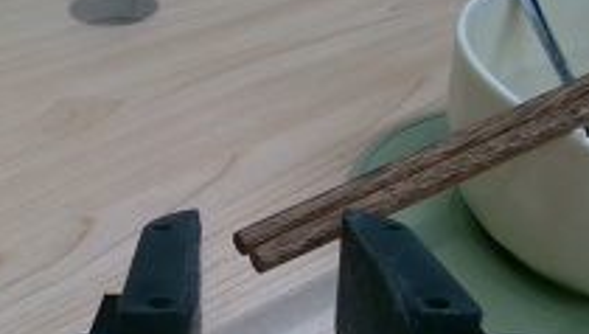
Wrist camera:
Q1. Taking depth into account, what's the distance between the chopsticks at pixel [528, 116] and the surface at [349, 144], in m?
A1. 0.124 metres

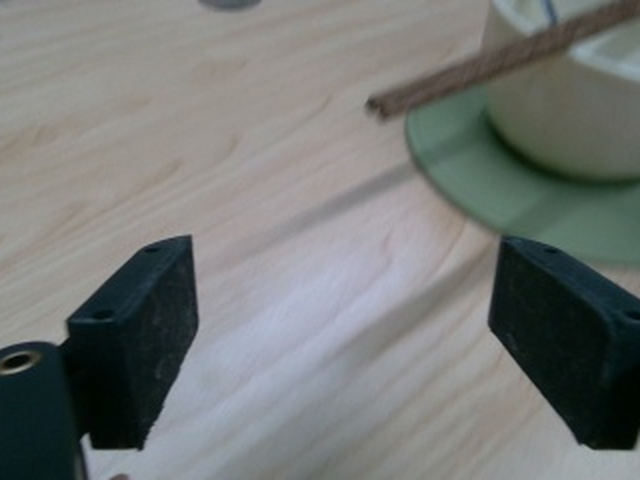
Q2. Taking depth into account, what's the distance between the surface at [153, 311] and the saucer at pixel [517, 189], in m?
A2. 0.184 metres

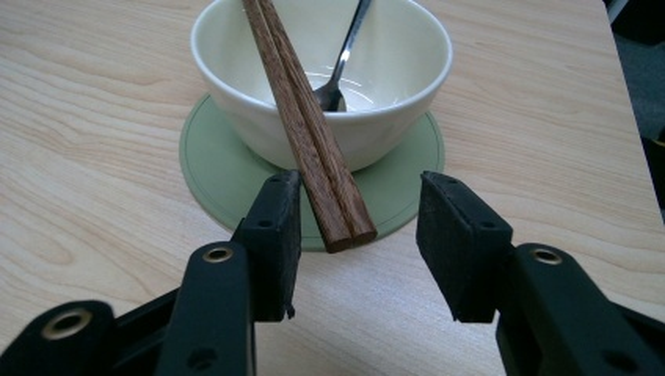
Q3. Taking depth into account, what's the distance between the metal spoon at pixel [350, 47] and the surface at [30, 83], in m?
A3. 0.220 metres

